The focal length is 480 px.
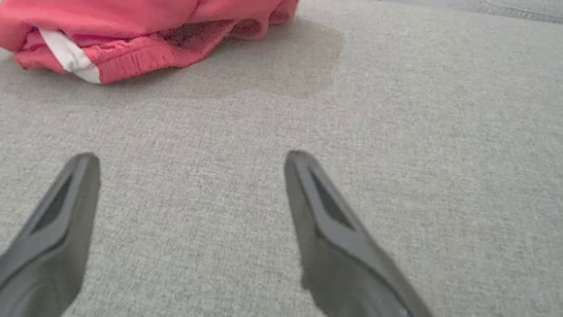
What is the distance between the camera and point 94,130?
0.241 m

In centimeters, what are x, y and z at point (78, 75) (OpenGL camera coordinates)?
(-12.3, 5.0, -27.1)

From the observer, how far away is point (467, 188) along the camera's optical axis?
0.784ft

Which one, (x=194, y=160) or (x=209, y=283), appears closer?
(x=209, y=283)

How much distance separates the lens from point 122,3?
26.5 cm

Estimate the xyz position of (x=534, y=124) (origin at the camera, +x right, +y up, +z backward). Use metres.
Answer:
(0.137, 0.019, -0.287)

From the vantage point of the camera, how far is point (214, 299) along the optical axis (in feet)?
0.586

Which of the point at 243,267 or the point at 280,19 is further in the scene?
the point at 280,19

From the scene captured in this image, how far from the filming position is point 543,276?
20.7 centimetres

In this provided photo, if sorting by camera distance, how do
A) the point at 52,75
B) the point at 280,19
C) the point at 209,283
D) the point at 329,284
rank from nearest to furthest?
the point at 329,284 < the point at 209,283 < the point at 52,75 < the point at 280,19

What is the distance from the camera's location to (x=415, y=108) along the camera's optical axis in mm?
288

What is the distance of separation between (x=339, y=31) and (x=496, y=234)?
205mm

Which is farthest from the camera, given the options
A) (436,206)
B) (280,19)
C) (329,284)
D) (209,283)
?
(280,19)

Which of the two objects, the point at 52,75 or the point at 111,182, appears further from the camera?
the point at 52,75

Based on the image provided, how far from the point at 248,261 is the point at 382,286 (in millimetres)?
121

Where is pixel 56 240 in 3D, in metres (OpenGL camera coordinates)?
(-0.037, -0.014, -0.074)

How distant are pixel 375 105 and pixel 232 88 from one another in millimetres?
83

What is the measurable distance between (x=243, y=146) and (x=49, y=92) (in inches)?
4.97

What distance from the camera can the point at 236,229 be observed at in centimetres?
20.3

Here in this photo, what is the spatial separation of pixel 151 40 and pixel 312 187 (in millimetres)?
210

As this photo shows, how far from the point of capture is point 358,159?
24.5 centimetres

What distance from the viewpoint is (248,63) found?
1.028ft

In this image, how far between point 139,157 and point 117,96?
0.192 feet
